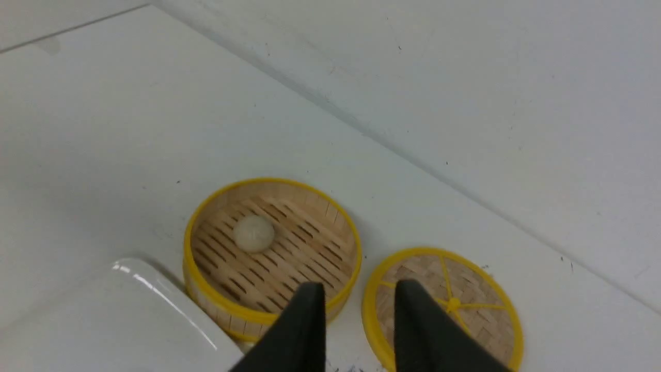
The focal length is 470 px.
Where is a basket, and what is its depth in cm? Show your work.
Position in the image: (241, 284)
Edge pixels: (184, 278), (356, 231)
Apparent size = √((356 - 184)² + (278 - 231)²) = 178 px
Physical size ≈ 22.7 cm
Distance = focal length × physical size / apparent size = 470 × 22.7 / 178 = 59.9 cm
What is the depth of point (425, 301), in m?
0.101
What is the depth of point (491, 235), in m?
0.775
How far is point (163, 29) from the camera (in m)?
0.986
